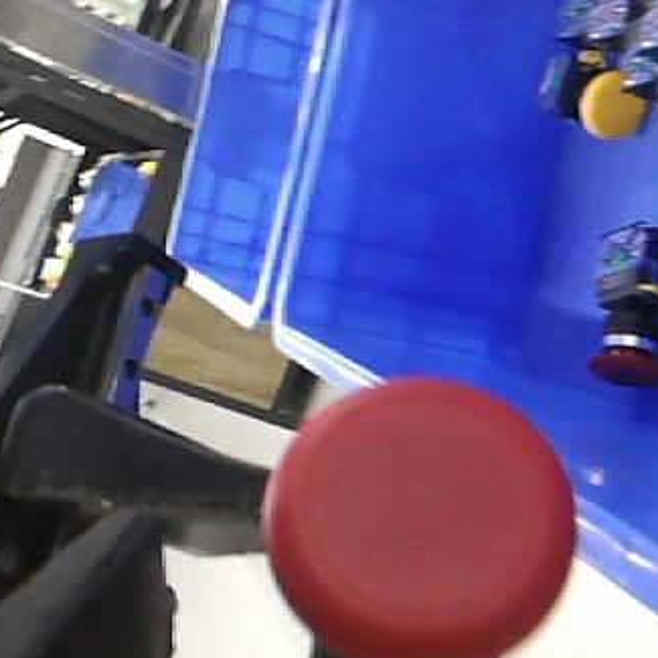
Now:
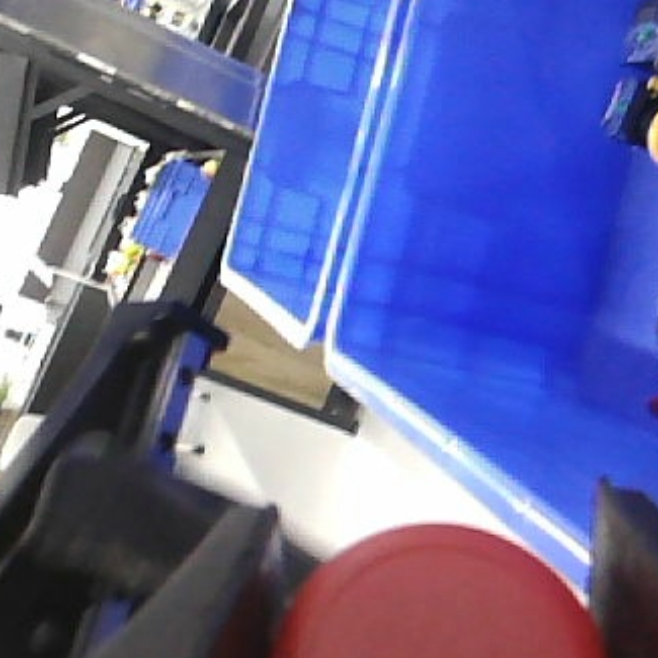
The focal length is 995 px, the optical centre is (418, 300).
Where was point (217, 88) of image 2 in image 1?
[156, 77]
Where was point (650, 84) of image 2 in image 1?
[582, 57]
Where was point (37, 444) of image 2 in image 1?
[3, 370]
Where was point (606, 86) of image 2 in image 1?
[541, 61]
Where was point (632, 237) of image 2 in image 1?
[570, 208]
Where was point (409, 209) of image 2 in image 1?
[353, 185]
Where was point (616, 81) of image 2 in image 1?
[550, 57]
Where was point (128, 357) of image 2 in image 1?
[91, 290]
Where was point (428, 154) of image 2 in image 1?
[369, 130]
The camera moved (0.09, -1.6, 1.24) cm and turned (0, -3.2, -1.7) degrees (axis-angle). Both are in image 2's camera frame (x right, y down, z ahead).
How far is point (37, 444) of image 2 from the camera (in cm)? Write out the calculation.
Match in image 1: (3, 370)
Lens distortion: small
Corrected for the turn = (3, 370) rotated by (0, 3.2, 1.7) degrees = (65, 357)
Disparity in y = 357 − 444 = -87 px
Pixels from centre = 357 − 300 = 57 px
Depth = (focal length × move down − pixels from centre × move ahead) / disparity = (995 × (-1.6) − 57 × 1.24) / (-87) = (-1592 − 70.68) / (-87) = -1662.68 / (-87) = 19.1 cm
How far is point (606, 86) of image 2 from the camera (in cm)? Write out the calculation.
Match in image 1: (541, 61)
Lens distortion: small
Corrected for the turn = (541, 61) rotated by (0, 3.2, 1.7) degrees = (605, 64)
Disparity in y = 64 − 86 = -22 px
Pixels from centre = 64 − 300 = -236 px
Depth = (focal length × move down − pixels from centre × move ahead) / disparity = (995 × (-1.6) − (-236) × 1.24) / (-22) = (-1592 − (-292.64)) / (-22) = -1299.36 / (-22) = 59.1 cm
